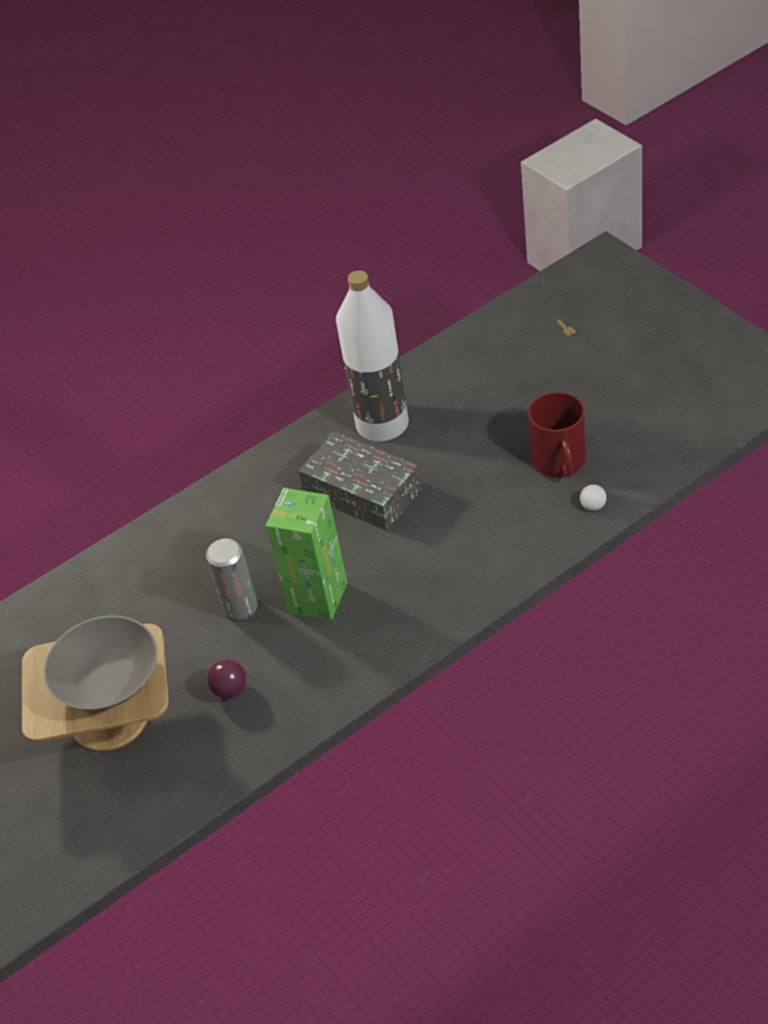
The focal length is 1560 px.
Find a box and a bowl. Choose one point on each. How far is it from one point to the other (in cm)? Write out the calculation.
Box: pixel (361, 480), depth ≈ 243.0 cm
Bowl: pixel (100, 662), depth ≈ 220.0 cm
Difference in the image plane ≈ 44.9 cm
Depth difference = 243.0 - 220.0 = 23.0 cm
Straight-line distance = sqrt(difference in the image plane^2 + depth difference^2) = sqrt(44.9^2 + 23.0^2) = 50.4 cm
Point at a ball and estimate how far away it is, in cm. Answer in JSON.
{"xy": [593, 497], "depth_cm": 238.1}
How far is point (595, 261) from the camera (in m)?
2.81
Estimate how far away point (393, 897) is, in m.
2.92
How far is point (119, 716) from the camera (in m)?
2.14
